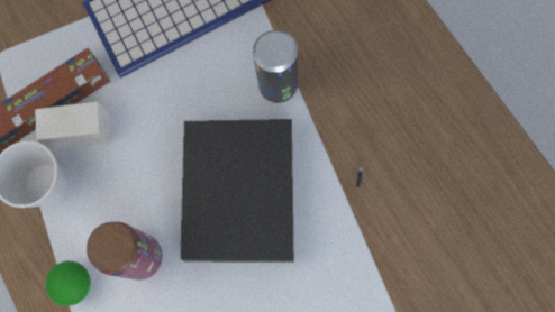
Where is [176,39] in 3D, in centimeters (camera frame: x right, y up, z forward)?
(-14.0, 16.2, 93.2)

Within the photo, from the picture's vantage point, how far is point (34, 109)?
886mm

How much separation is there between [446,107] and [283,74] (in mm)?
241

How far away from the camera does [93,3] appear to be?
0.945 m

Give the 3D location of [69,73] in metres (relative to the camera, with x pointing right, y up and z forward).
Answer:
(-0.282, 0.112, 0.896)

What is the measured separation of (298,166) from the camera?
0.902 metres

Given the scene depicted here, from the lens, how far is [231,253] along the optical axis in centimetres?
83.7

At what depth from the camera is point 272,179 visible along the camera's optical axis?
856 mm

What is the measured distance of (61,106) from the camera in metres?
0.908

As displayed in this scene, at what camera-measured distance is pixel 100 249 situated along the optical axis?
737mm

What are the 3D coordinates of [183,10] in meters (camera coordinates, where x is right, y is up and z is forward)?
(-0.132, 0.205, 0.941)

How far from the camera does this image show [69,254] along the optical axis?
885 mm

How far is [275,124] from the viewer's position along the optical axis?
0.871 metres
